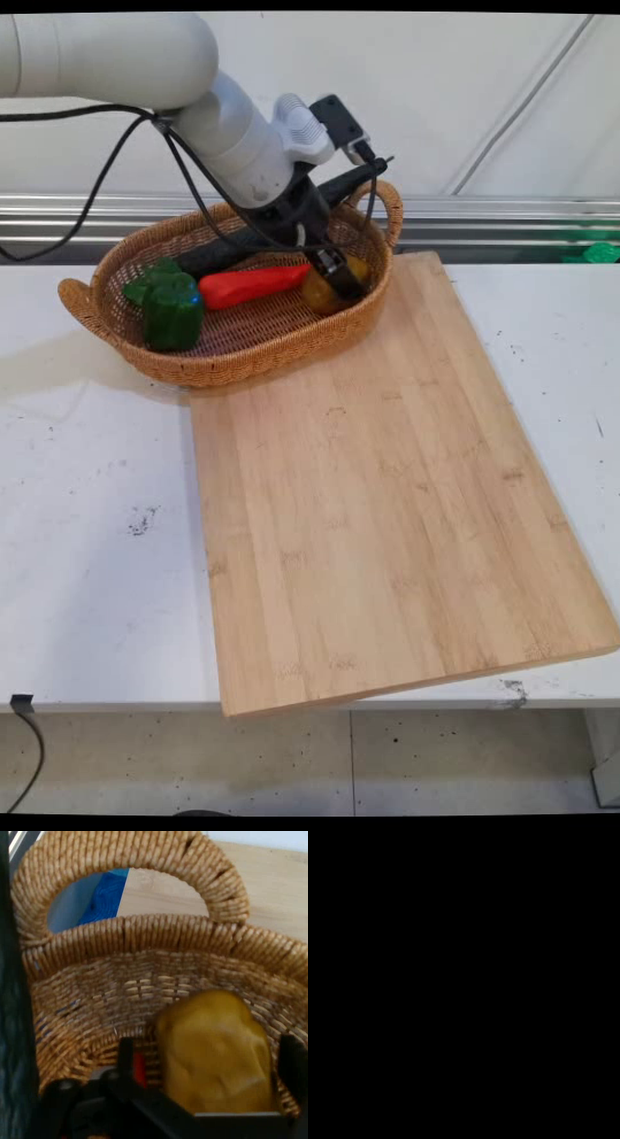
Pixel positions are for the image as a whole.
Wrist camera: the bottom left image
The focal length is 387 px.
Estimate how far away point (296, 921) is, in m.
0.248
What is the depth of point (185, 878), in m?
0.150
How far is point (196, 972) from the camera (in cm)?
20.3
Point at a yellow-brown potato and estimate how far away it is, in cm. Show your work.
Position in the image: (213, 1052)
Opposite edges: (161, 1063), (270, 1046)
Size in the image = √((270 − 161)² + (1063 − 1046)²) = 110 px
Actual size ≈ 5.0 cm
Depth = focal length × actual size / size in the image = 387 × 5.0 / 110 = 17.6 cm
